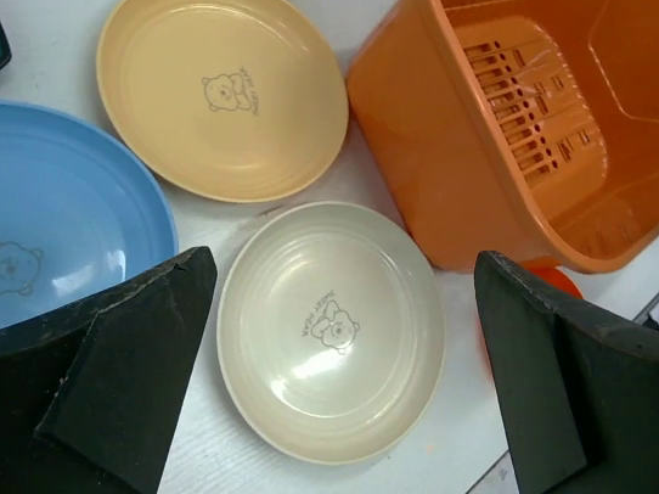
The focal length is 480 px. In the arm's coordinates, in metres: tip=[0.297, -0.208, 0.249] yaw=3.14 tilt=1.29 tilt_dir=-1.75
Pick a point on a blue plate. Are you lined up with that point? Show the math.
Blue plate: at (74, 217)
Going straight down, the gripper lands at: (188, 327)
Offset right in the picture ≈ -0.082 m
Offset up in the picture ≈ 0.065 m
Picture right, in the arm's axes = (cos(yaw), sin(yaw)) = (cos(3.14), sin(3.14)) = (-1.000, 0.002)
Picture up, in the arm's axes = (-sin(yaw), cos(yaw)) = (-0.002, -1.000)
Move = offset right * picture right + offset up * picture up = -0.082 * (-1.000, 0.002) + 0.065 * (-0.002, -1.000) = (0.082, -0.065) m
Target = tip + move = (0.297, -0.208) + (0.082, -0.065) = (0.379, -0.273) m
Distance to move = sqrt(0.082^2 + (-0.065)^2) = 0.105 m
Lined up (within 0.02 m)? 0.105 >= 0.02, so no
